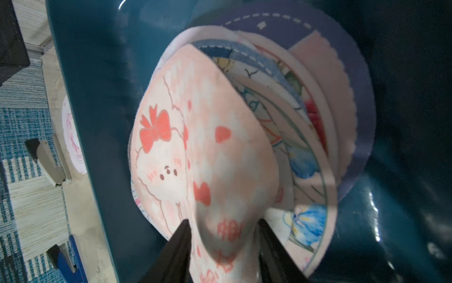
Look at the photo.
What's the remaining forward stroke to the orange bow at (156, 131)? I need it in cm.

6.9 cm

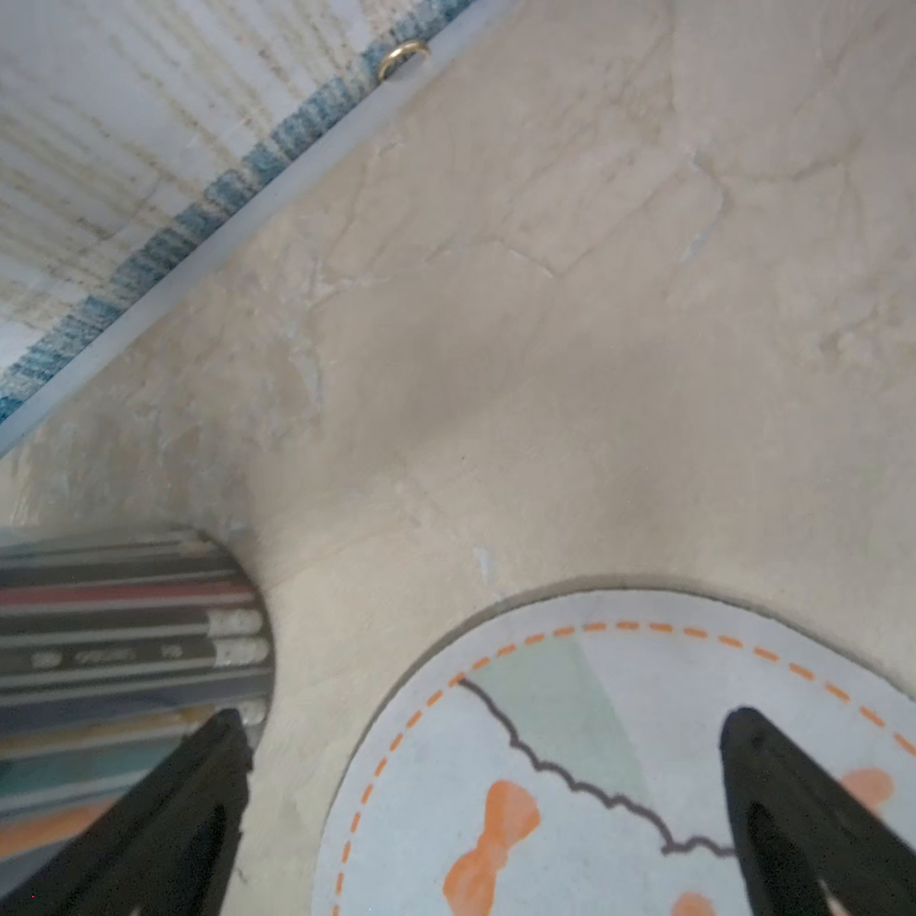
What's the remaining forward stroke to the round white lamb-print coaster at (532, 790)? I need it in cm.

2.3 cm

